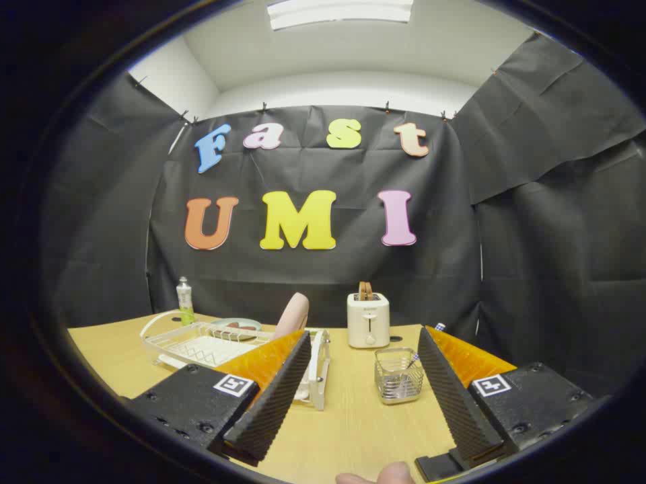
the white toaster seen at (368, 320)–the white dish rack seen at (200, 345) distance ... 51 centimetres
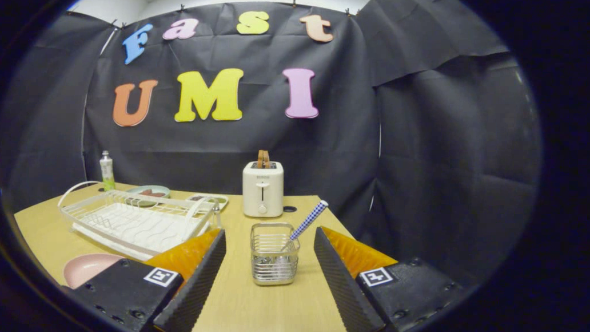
the cream toaster seen at (262, 189)–the white dish rack seen at (135, 221) distance ... 40 centimetres
